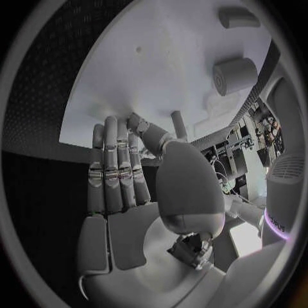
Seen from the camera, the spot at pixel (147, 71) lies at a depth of 7.1 cm.
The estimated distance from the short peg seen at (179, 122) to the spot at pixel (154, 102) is 4.4 cm.
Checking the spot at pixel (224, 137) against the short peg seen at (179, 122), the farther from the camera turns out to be the spot at pixel (224, 137).
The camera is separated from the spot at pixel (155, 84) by 8.7 cm.
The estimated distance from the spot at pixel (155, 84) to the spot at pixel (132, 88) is 2.6 cm.
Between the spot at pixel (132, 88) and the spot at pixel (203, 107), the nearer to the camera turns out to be the spot at pixel (132, 88).
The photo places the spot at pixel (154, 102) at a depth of 11.2 cm.
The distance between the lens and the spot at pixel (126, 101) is 9.7 cm.
